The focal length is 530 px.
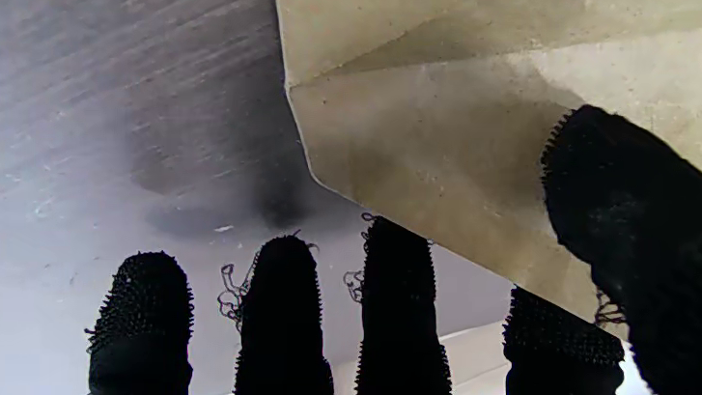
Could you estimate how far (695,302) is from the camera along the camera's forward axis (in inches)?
2.31

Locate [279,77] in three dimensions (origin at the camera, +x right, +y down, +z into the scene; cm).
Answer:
(-1.3, -2.2, 9.8)

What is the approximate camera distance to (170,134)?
109mm

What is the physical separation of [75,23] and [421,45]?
0.179 feet

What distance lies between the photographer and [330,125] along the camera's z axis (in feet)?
0.347

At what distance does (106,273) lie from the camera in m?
0.179

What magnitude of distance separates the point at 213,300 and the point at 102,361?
119 millimetres

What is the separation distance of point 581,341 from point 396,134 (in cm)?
6.3

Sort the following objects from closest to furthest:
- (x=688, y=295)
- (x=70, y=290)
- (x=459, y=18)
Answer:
(x=688, y=295)
(x=459, y=18)
(x=70, y=290)

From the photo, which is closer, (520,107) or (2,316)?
(520,107)

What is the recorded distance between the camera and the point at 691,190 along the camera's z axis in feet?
0.227

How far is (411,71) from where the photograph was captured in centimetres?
10.0

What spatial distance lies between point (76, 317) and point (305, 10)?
0.184 metres

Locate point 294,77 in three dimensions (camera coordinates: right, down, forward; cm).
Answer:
(-1.0, -2.2, 9.6)

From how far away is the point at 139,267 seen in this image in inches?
4.54

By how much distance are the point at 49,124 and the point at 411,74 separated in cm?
6.7

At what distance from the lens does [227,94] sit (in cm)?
10.0

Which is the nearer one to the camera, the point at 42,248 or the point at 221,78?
the point at 221,78

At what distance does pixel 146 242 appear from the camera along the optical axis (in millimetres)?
160

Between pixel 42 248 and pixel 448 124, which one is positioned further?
pixel 42 248

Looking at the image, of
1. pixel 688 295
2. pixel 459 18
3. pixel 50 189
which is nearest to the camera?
pixel 688 295

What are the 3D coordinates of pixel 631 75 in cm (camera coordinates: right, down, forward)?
(6.2, -2.7, 11.0)

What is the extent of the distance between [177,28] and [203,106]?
2.2cm
